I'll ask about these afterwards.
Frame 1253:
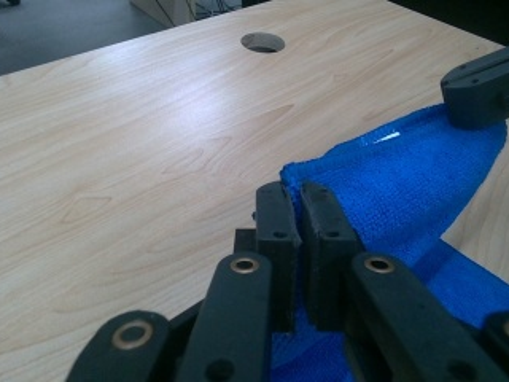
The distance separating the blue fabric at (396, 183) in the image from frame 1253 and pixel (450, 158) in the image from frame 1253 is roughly 3.8 cm.
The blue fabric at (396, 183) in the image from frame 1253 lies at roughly 11.9 cm from the camera.
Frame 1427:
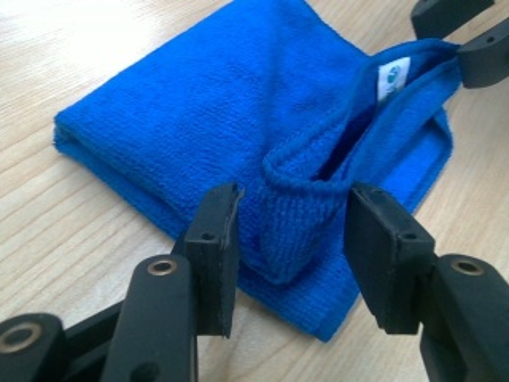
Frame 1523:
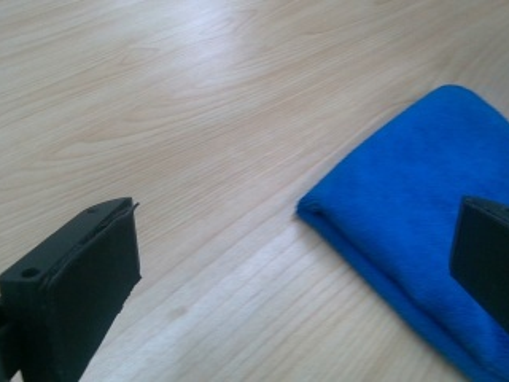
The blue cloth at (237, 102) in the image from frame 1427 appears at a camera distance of 15.1 cm.
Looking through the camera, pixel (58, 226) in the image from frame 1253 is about 20.4 cm away.
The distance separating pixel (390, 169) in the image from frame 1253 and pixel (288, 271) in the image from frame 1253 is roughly 6.7 cm.
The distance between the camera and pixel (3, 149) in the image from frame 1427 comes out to 14.9 cm.
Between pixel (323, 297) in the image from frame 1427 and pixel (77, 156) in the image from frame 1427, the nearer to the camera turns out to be pixel (323, 297) in the image from frame 1427.
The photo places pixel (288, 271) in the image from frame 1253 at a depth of 8.0 cm.
